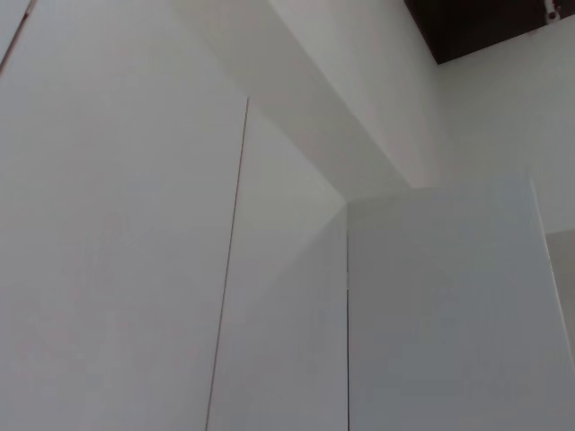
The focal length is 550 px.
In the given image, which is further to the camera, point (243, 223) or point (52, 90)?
point (243, 223)

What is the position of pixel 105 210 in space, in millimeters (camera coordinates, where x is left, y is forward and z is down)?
(199, 621, -9)

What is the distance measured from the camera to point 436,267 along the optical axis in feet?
3.53

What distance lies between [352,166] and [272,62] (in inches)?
14.54

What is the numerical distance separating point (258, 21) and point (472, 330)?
0.74m

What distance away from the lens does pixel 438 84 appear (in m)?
2.48

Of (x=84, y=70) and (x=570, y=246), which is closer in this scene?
(x=84, y=70)

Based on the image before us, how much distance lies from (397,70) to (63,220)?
1.62 m

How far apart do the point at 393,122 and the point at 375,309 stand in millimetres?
871

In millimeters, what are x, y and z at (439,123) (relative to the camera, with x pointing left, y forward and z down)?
(-668, 2323, -402)

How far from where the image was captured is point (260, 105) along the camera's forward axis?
1.08 metres

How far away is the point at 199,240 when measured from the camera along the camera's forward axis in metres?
0.76

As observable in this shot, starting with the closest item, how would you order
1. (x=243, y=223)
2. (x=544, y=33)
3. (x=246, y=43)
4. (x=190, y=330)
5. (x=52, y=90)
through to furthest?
(x=52, y=90) < (x=190, y=330) < (x=243, y=223) < (x=246, y=43) < (x=544, y=33)

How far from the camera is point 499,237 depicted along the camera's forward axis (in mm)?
1040

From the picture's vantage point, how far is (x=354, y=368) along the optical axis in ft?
3.48

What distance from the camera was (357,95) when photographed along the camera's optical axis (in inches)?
61.13

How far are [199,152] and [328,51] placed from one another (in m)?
0.77

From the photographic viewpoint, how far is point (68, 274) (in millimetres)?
563

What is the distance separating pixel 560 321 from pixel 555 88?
1606 mm

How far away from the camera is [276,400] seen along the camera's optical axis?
839mm

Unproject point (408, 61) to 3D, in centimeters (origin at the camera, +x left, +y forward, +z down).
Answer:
(-48.8, 212.0, -60.6)

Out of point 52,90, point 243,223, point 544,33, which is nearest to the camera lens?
point 52,90

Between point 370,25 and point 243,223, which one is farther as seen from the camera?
point 370,25
